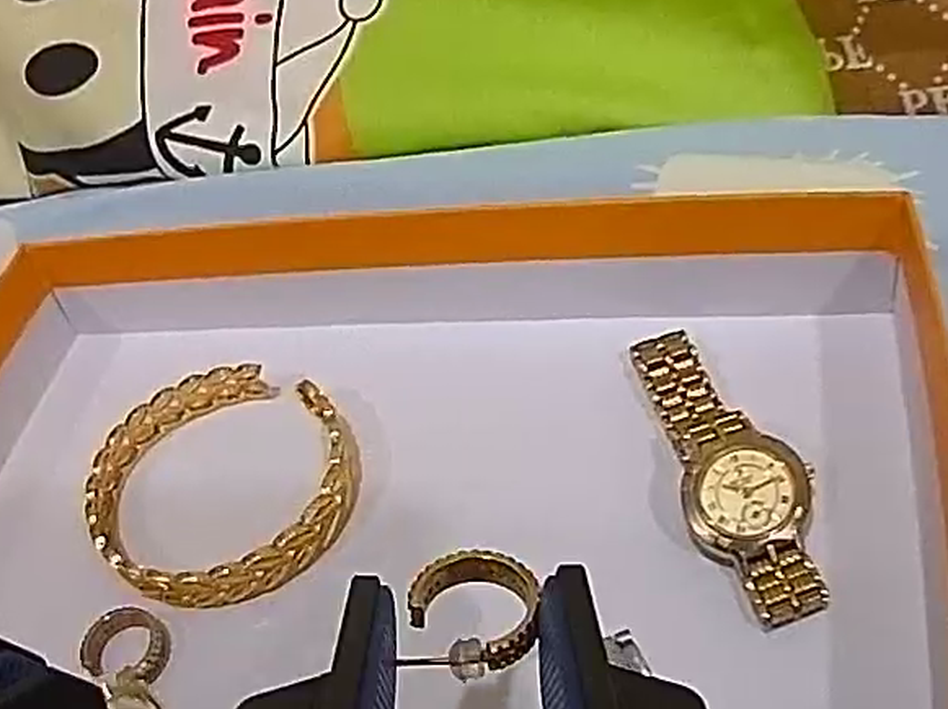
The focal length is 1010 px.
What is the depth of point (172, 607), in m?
0.187
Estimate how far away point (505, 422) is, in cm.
20.0
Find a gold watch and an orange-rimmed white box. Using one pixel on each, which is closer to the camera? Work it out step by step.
Gold watch: at (748, 497), depth ≈ 16.8 cm
Orange-rimmed white box: at (465, 334), depth ≈ 21.8 cm
Compare the depths: 16.8 < 21.8
Answer: gold watch
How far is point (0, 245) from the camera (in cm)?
29.2
